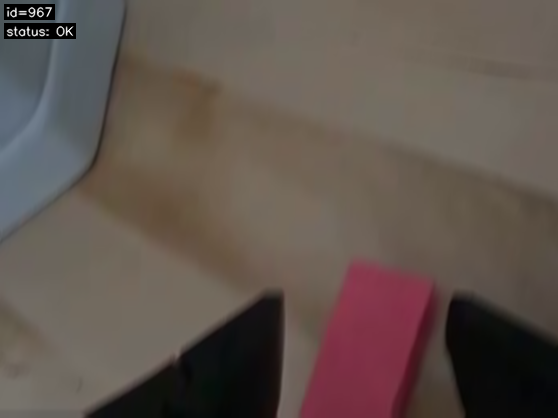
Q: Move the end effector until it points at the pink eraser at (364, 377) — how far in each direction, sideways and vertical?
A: Left: 3 millimeters; down: 7 millimeters
